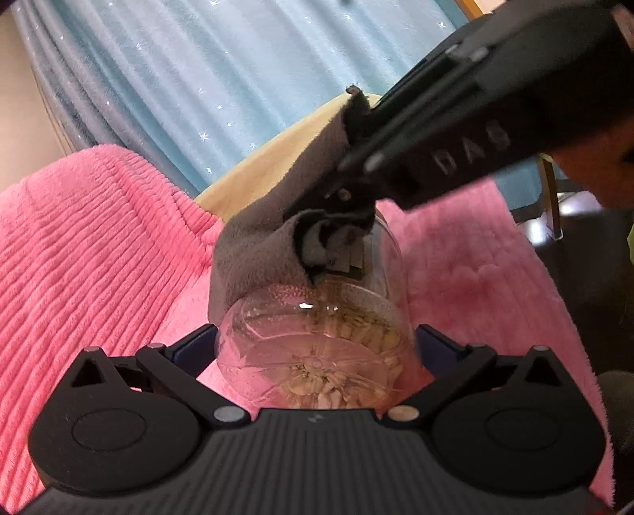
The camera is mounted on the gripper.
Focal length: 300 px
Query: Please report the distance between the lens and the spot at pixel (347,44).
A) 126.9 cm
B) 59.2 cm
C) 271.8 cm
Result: B
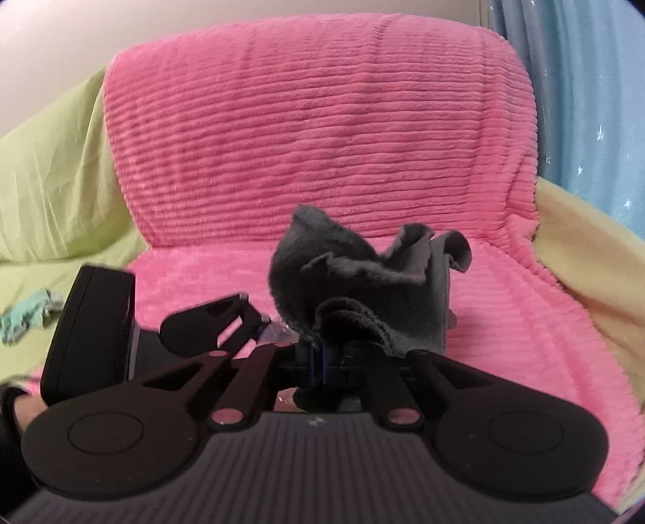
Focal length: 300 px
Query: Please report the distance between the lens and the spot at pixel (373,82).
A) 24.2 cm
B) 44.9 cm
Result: B
